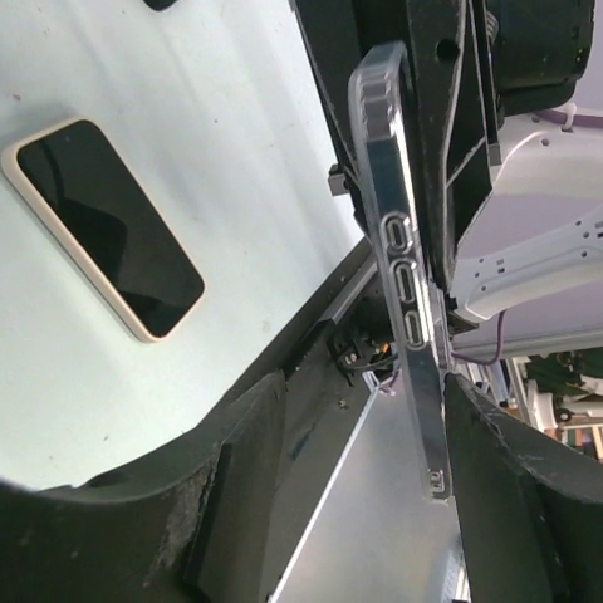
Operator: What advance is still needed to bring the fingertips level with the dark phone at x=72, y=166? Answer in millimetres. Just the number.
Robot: 185
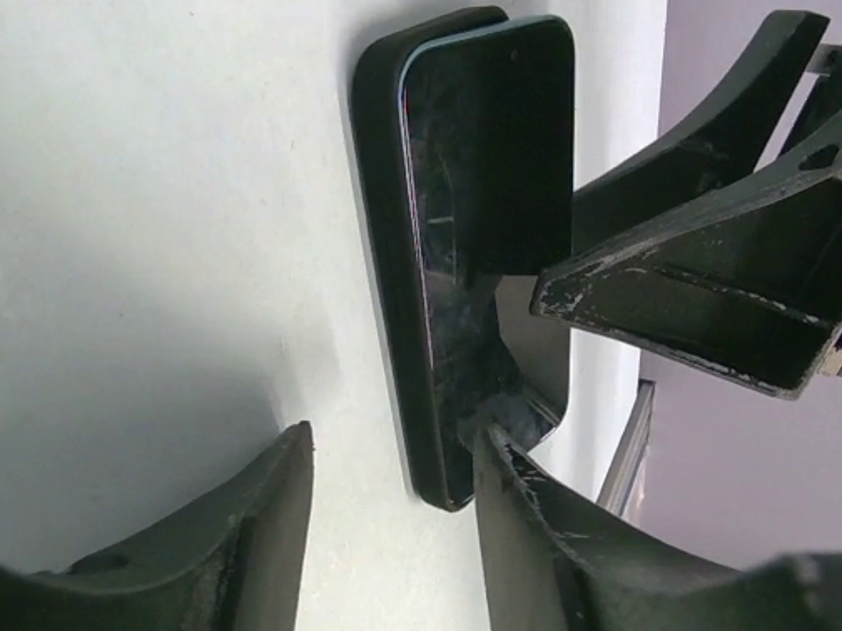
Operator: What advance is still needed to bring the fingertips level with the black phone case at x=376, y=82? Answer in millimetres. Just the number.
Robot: 65
